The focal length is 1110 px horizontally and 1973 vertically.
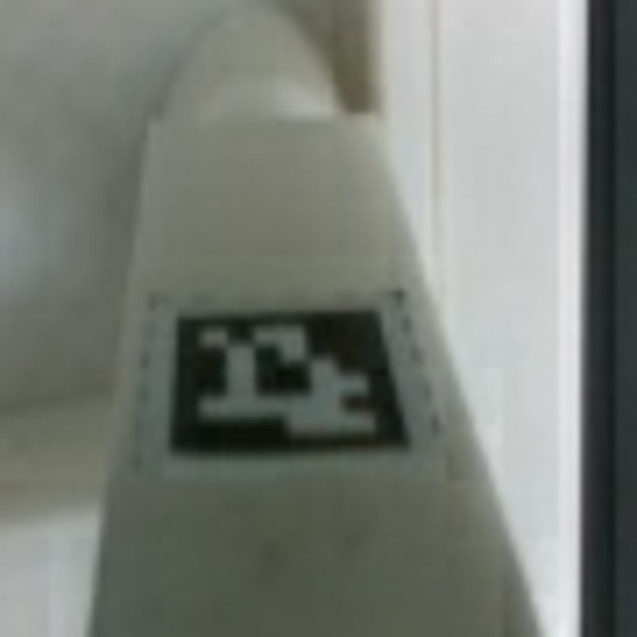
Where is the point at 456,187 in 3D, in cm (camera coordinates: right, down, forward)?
(2.0, -1.1, 16.4)

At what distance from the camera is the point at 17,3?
179mm

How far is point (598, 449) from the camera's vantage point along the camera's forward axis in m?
0.207

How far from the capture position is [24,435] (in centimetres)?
18.8

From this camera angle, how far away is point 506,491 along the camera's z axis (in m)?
0.176

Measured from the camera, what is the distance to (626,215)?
19.9cm

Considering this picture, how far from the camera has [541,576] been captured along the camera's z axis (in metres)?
0.180

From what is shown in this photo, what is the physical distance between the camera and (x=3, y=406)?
0.192 m

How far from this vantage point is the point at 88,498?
0.174 m

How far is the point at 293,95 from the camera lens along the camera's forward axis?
167mm
